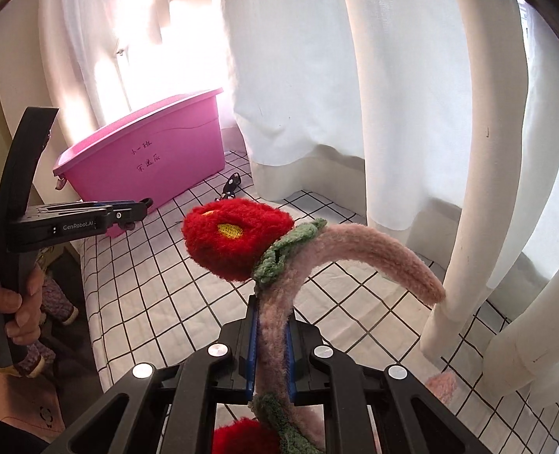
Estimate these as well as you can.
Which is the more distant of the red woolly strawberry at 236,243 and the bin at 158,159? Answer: the bin
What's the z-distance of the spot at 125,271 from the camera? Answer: 32.3 centimetres
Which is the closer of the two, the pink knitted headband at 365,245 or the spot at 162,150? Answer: the pink knitted headband at 365,245
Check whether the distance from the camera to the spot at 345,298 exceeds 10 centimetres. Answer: yes
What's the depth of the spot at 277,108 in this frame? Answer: 31.9 centimetres
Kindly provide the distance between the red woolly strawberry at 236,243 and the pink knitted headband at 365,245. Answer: 6.6 centimetres
